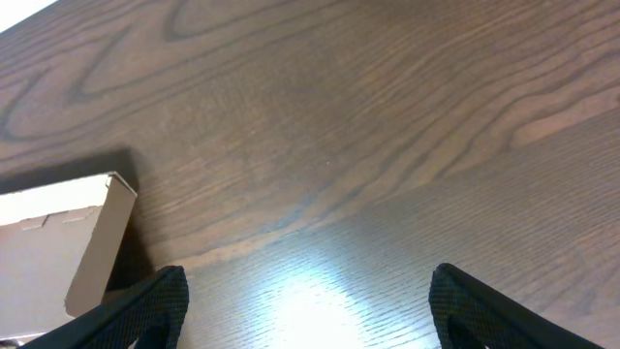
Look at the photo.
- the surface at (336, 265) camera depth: 13.2 inches.
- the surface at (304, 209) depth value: 13.3 inches.
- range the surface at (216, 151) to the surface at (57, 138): 7.8 inches.
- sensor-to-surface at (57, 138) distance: 14.5 inches.
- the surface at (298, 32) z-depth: 12.9 inches.
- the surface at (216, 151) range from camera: 13.6 inches.
